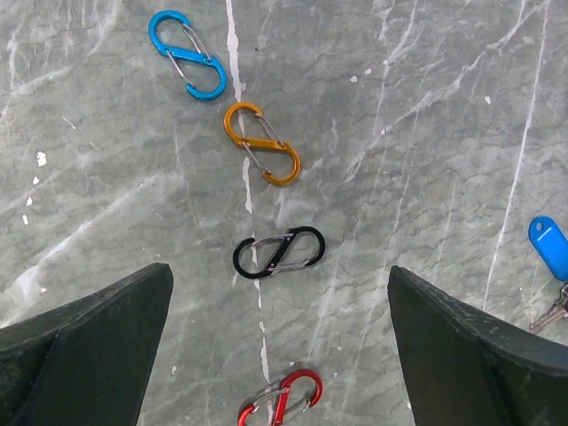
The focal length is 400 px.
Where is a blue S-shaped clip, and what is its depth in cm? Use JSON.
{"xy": [176, 54], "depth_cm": 20.8}
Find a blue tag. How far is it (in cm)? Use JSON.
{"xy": [549, 242], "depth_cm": 26.3}
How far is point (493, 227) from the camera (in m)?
0.26
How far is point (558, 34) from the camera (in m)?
0.27
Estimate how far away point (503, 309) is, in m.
0.26
